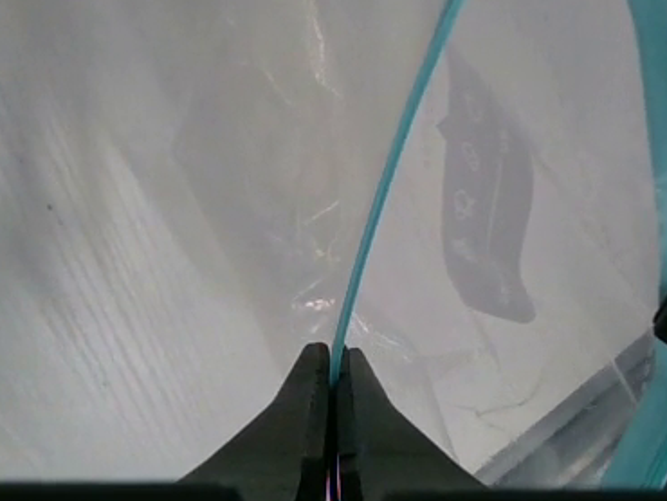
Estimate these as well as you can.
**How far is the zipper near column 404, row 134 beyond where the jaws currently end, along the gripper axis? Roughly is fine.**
6 inches

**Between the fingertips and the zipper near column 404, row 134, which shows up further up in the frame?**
the zipper near column 404, row 134

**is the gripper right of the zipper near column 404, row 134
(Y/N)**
N

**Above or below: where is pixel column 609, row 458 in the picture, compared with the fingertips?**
below

